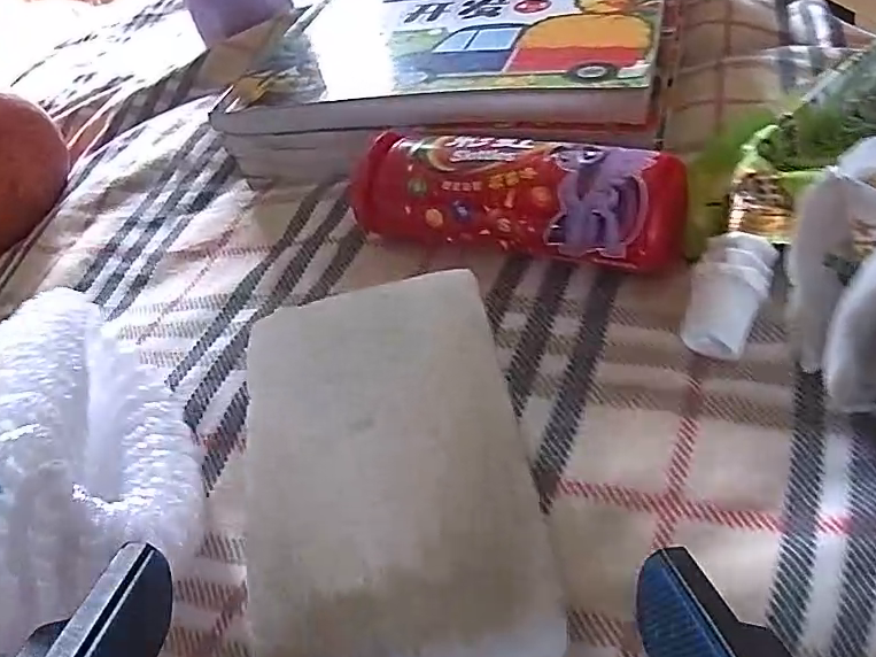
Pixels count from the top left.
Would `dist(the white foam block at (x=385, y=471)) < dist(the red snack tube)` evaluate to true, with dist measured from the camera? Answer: yes
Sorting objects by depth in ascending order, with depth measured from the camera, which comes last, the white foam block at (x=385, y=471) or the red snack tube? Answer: the red snack tube
